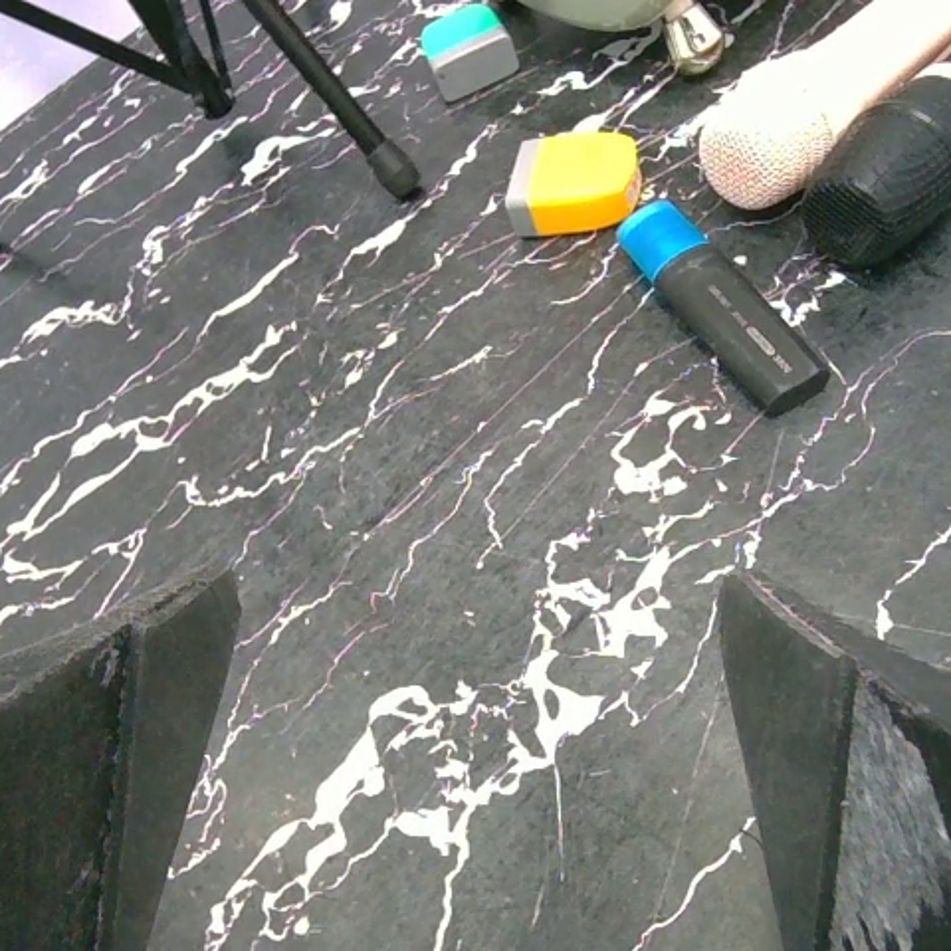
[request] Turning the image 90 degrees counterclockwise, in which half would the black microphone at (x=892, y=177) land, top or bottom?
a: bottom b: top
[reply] b: top
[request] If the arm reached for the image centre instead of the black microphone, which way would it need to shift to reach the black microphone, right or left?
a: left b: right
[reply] b: right
